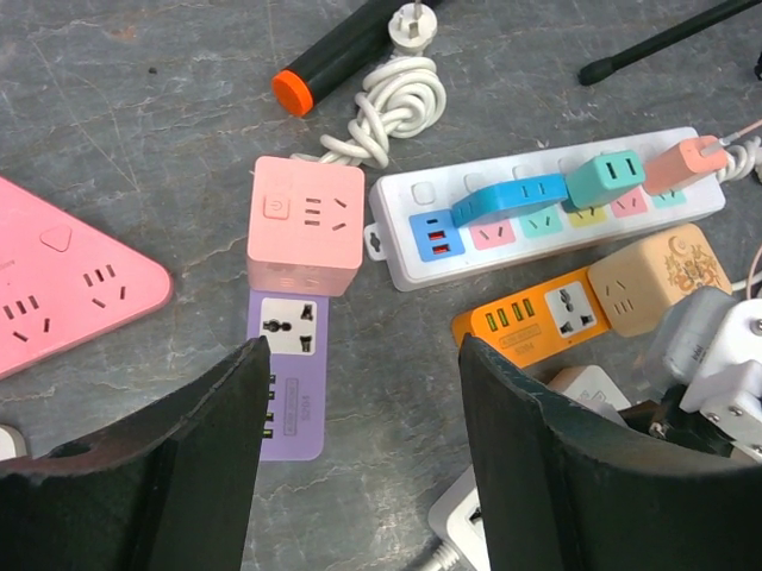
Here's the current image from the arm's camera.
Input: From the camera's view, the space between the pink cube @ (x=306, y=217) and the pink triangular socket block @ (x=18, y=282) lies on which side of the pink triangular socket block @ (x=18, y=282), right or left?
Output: right
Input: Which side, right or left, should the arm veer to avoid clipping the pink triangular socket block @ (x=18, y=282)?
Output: right
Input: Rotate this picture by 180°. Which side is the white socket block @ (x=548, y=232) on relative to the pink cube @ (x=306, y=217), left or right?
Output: left
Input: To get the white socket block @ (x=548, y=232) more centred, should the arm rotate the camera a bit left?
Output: no
